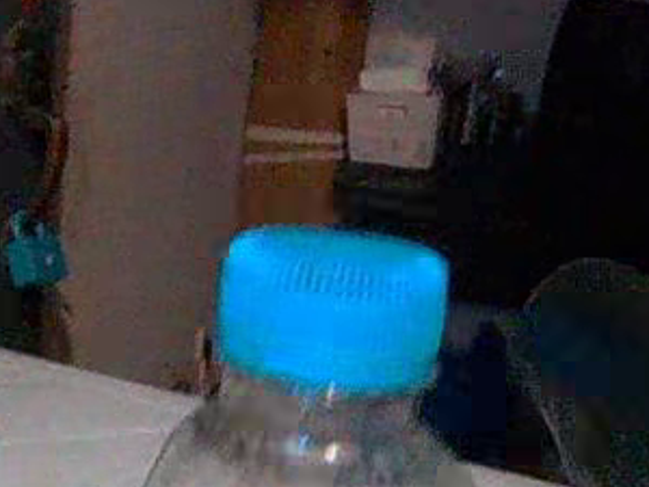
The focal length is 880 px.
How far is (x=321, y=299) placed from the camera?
0.356 ft

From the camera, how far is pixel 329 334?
0.359ft

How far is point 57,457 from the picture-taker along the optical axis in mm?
531

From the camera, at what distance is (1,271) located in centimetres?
86.1

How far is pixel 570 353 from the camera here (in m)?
0.096

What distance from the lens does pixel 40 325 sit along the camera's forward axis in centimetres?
93.0

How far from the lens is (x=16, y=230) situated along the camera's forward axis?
86.4 cm

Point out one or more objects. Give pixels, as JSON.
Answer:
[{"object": "blue cap", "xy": [336, 301]}]

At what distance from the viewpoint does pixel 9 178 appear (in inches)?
34.46
